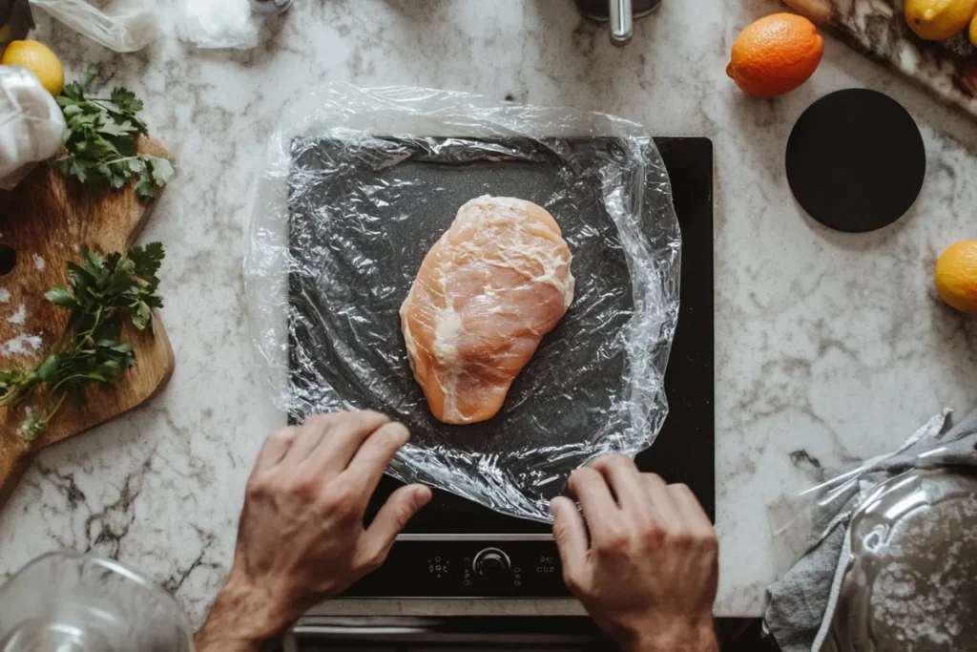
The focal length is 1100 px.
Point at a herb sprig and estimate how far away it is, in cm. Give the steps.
Location: (108, 140)
Endpoints: (66, 85), (153, 199)
Size in the image = √((153 − 66)² + (199 − 85)²) = 143 px
True size ≈ 11.2 cm
Distance from the camera = focal length × true size / size in the image = 1100 × 11.2 / 143 = 86.2 cm
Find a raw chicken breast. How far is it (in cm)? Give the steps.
Location: (485, 304)
Endpoints: (438, 416), (528, 201)
Size in the image = √((528 − 438)² + (416 − 201)²) = 233 px
True size ≈ 18.2 cm
Distance from the camera = focal length × true size / size in the image = 1100 × 18.2 / 233 = 85.9 cm
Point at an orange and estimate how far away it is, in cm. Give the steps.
Location: (775, 54)
Endpoints: (733, 78), (817, 31)
Size in the image = √((817 − 733)² + (78 − 31)²) = 96 px
True size ≈ 7.4 cm
Distance from the camera = focal length × true size / size in the image = 1100 × 7.4 / 96 = 84.8 cm
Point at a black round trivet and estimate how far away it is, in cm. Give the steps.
Location: (856, 160)
Endpoints: (851, 88), (860, 232)
Size in the image = √((860 − 851)² + (232 − 88)²) = 144 px
True size ≈ 11.7 cm
Distance from the camera = focal length × true size / size in the image = 1100 × 11.7 / 144 = 89.4 cm
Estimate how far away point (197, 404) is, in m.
0.894
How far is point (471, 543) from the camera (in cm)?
87.3
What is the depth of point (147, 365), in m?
0.873
